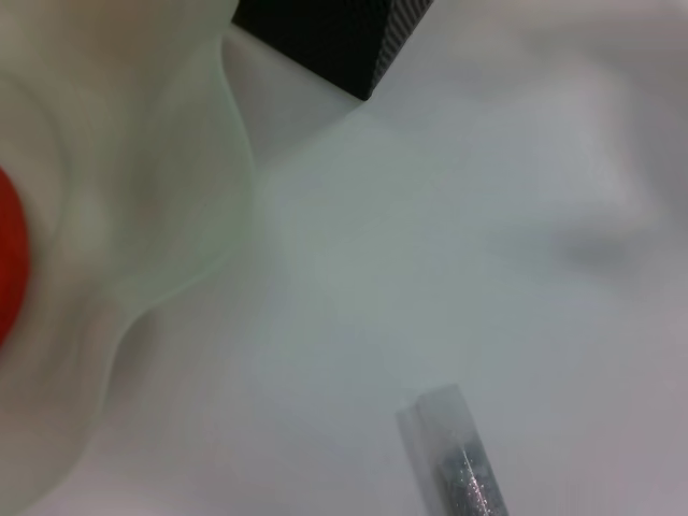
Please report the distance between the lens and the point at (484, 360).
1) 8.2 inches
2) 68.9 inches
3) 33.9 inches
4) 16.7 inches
1) 8.2 inches
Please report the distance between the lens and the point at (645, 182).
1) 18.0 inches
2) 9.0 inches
2) 9.0 inches
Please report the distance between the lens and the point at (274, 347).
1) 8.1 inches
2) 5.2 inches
1) 8.1 inches
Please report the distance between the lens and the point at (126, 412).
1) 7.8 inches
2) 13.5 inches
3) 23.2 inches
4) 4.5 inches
1) 7.8 inches
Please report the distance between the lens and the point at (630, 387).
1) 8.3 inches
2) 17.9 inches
1) 8.3 inches
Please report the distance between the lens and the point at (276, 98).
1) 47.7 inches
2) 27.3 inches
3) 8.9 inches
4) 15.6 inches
3) 8.9 inches
